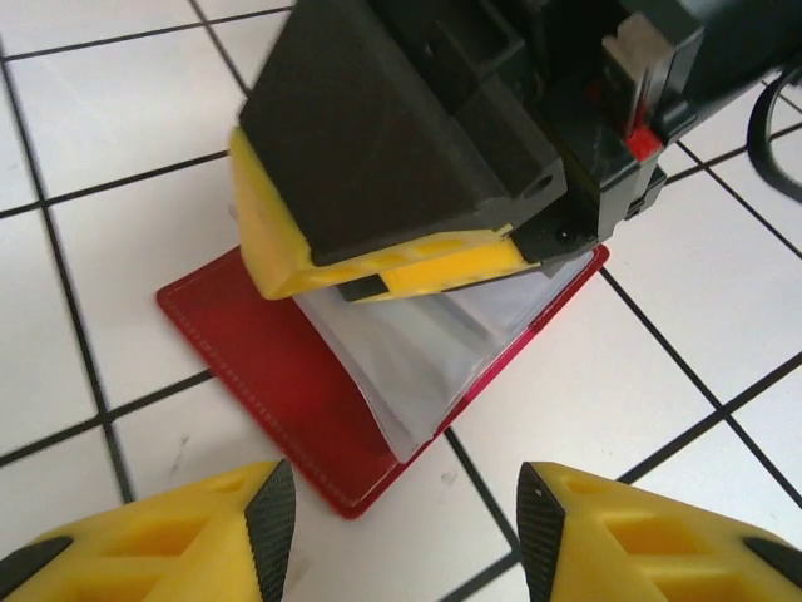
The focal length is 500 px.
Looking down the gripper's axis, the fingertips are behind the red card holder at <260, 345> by 3.3 in.
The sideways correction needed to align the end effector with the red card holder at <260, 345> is 2.0 in left.
